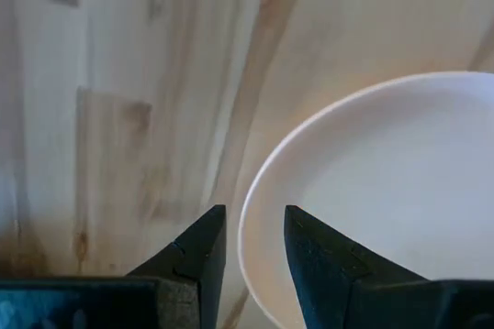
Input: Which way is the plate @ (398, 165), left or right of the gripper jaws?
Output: right
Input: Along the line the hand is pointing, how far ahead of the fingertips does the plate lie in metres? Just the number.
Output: 0.056
